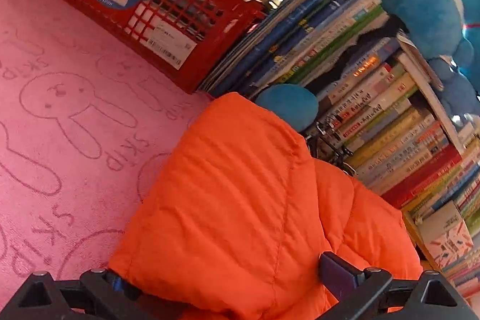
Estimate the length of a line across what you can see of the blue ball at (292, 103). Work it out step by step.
True size ≈ 6.8 cm
Endpoints: (267, 87), (315, 119)
Size in the image = √((315 - 267)² + (119 - 87)²) = 58 px
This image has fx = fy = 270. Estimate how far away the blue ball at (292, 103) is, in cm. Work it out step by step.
Depth = focal length × true size / size in the image = 270 × 6.8 / 58 = 31.7 cm
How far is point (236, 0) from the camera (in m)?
0.24
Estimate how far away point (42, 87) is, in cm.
16.6
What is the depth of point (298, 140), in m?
0.17
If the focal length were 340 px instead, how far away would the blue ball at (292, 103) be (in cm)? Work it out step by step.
Depth = focal length × true size / size in the image = 340 × 6.8 / 58 = 39.9 cm
